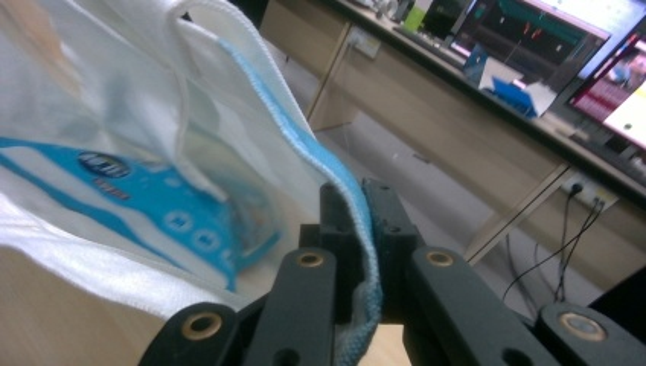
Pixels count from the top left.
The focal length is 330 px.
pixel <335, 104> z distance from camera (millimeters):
2261
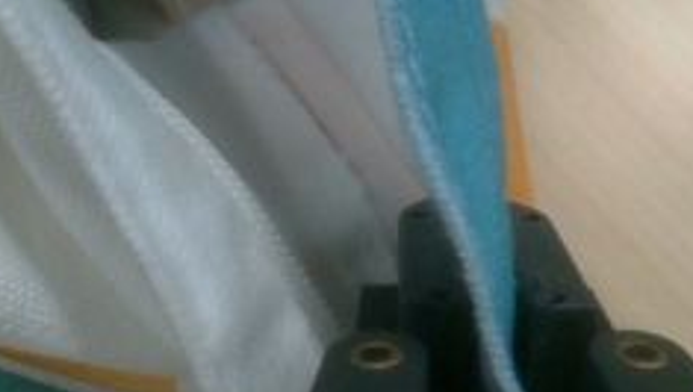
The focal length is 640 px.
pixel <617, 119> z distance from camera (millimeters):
213
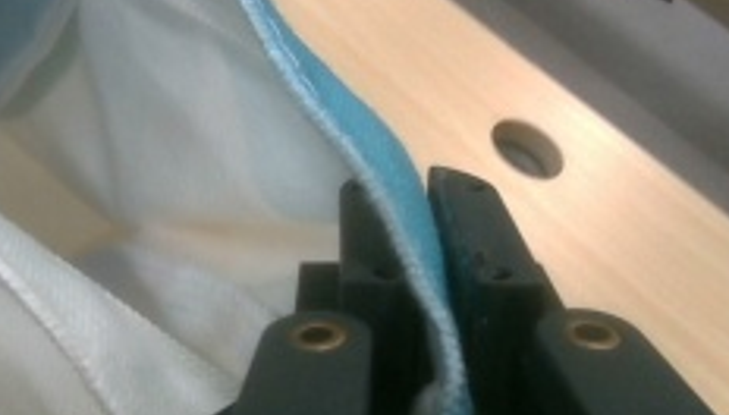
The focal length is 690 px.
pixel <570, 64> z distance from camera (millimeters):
1969
